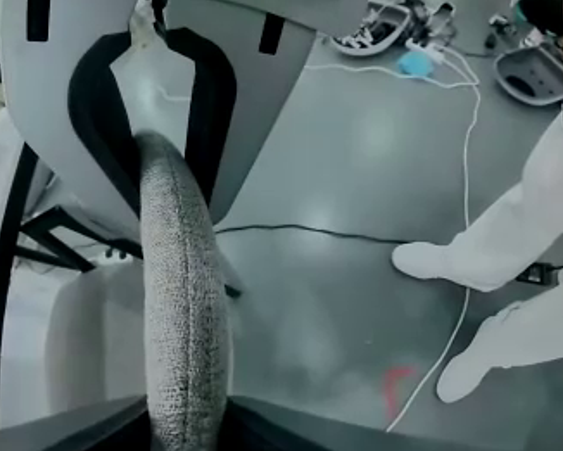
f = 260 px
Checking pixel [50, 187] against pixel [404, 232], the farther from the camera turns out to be pixel [50, 187].
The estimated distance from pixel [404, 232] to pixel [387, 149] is 0.343 metres.
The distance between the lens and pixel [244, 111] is 0.079 metres.
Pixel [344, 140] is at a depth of 1.096 metres.
